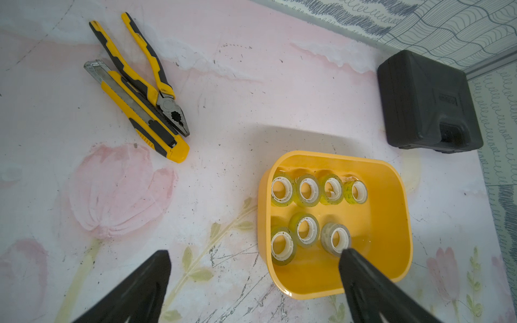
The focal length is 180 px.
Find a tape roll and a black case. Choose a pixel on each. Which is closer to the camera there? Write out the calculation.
Tape roll: pixel (332, 228), depth ~ 29.2 cm
Black case: pixel (428, 105), depth ~ 36.3 cm
Depths: 29.2 < 36.3
Closer to the camera: tape roll
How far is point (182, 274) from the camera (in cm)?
22.6
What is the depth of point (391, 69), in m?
0.397
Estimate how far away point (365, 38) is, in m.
0.463
